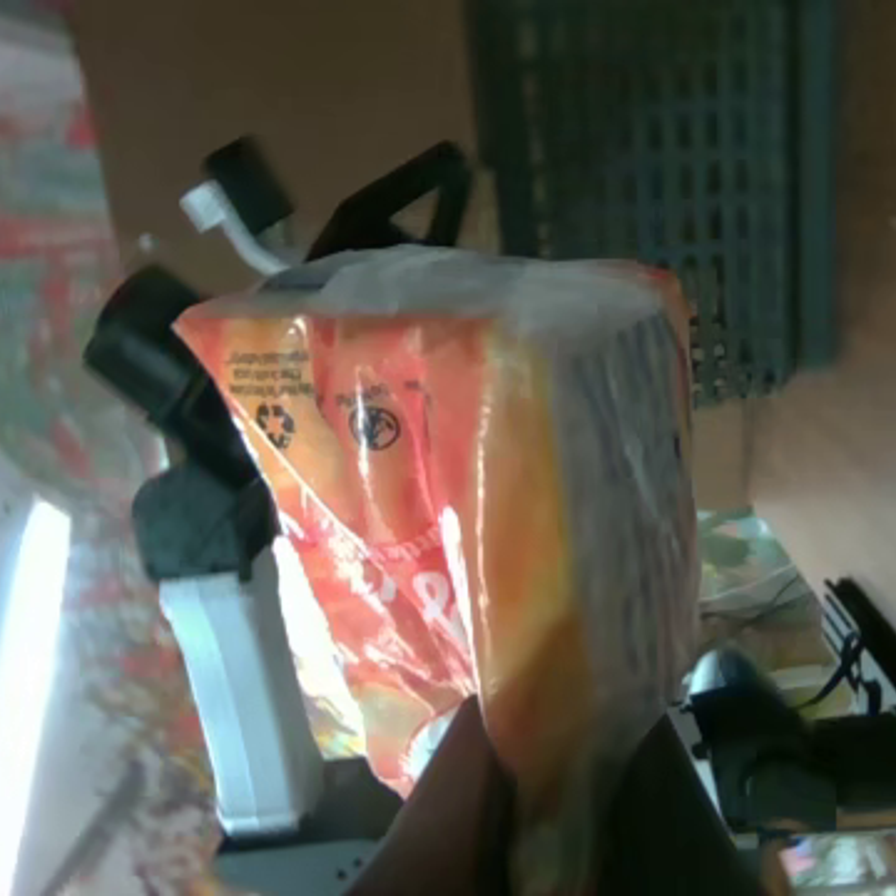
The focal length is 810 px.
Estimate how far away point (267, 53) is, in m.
0.915
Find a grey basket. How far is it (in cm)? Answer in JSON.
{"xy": [653, 100], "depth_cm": 61.8}
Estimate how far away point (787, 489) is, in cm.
88.1
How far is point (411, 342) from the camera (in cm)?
8.1
